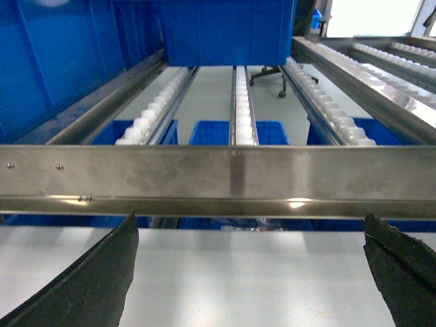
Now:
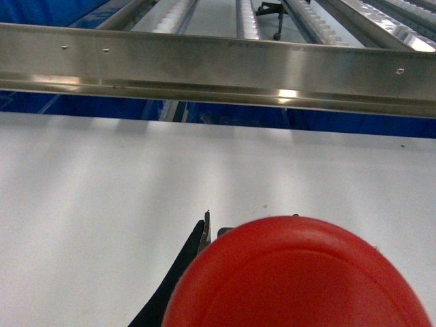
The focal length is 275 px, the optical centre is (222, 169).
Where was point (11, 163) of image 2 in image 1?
out of view
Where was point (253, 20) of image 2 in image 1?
[247, 103]
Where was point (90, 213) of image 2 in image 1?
out of view
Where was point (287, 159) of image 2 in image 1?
[300, 278]
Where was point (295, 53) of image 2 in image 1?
[297, 158]
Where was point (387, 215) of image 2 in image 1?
out of view
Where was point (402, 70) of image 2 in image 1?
out of view
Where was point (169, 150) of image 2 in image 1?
[148, 272]
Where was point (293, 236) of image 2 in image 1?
on the gripper
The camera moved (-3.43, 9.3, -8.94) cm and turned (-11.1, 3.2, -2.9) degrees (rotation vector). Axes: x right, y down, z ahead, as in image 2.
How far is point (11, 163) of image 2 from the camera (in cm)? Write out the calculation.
Match in image 1: out of view, so can't triangulate
Depth: about 42.6 cm
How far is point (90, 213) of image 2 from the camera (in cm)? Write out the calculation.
Match in image 1: out of view, so can't triangulate
Depth: about 38.2 cm
